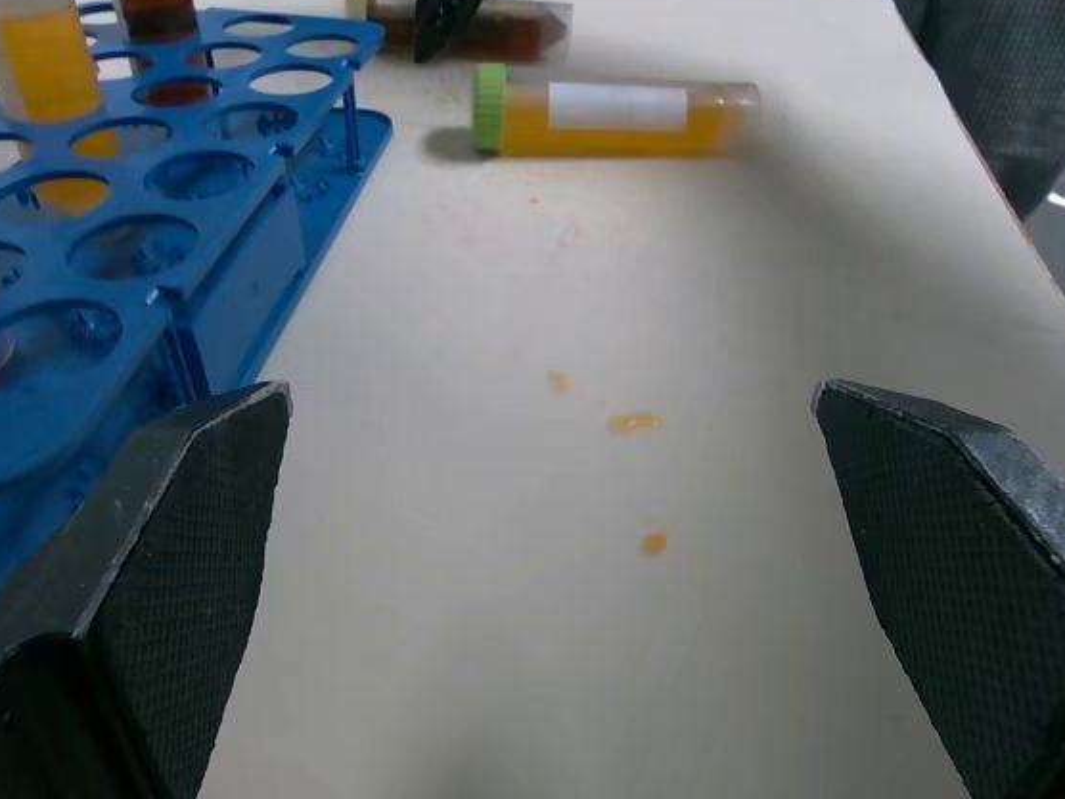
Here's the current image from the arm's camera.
Any idea how wide the yellow tube at (544, 117) is? I need it in m. Tell me briefly.
Somewhere near 0.029 m.
What depth does the camera see the yellow tube at (544, 117) at? I need it in m. Tell me briefly.
0.307 m, roughly.
Let me know the length of the yellow tube at (544, 117). I need it in m. Tell me briefly.
My estimate is 0.124 m.
